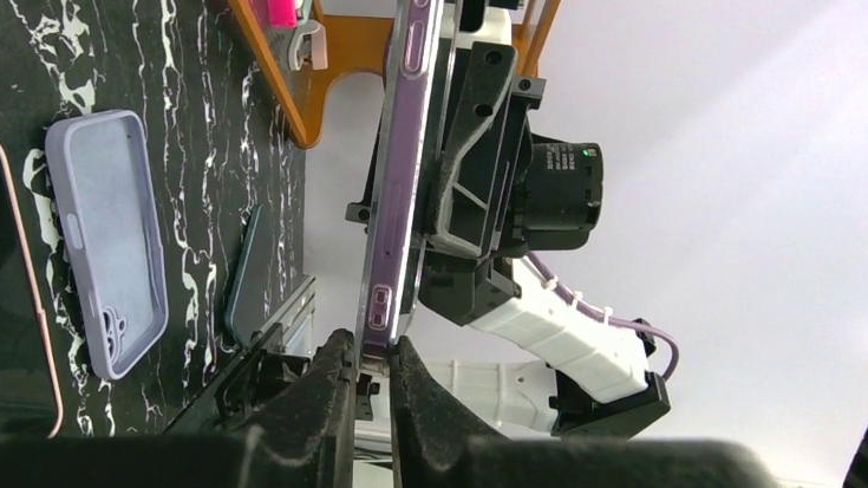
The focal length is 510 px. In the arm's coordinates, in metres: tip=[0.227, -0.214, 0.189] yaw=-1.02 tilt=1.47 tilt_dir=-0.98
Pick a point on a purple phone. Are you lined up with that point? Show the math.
Purple phone: at (412, 64)
Where the gripper would land if lowered vertically: left of the image
Error right in the image ≈ 0.027 m
Error up in the image ≈ 0.070 m
Image right, in the arm's axes = (cos(yaw), sin(yaw)) = (cos(-1.02), sin(-1.02)) = (0.523, -0.852)
Image up, in the arm's axes = (-sin(yaw), cos(yaw)) = (0.852, 0.523)
Move = error right * image right + error up * image up = 0.027 * (0.523, -0.852) + 0.070 * (0.852, 0.523) = (0.074, 0.014) m
New position = tip + move = (0.227, -0.214) + (0.074, 0.014) = (0.301, -0.200) m
Length of the move = sqrt(0.074^2 + 0.014^2) = 0.075 m
Lined up (within 0.02 m)? 0.075 >= 0.02, so no
